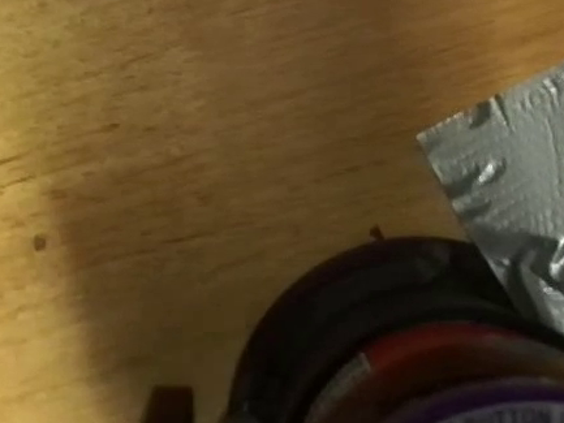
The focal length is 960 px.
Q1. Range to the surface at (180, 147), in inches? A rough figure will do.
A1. 10 in

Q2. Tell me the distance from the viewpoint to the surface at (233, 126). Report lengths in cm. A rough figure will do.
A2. 25 cm

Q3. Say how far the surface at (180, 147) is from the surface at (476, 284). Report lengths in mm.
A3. 85 mm

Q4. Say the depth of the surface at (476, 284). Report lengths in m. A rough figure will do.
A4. 0.25 m

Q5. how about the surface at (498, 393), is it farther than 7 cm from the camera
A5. yes

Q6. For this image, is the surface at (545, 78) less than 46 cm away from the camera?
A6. yes

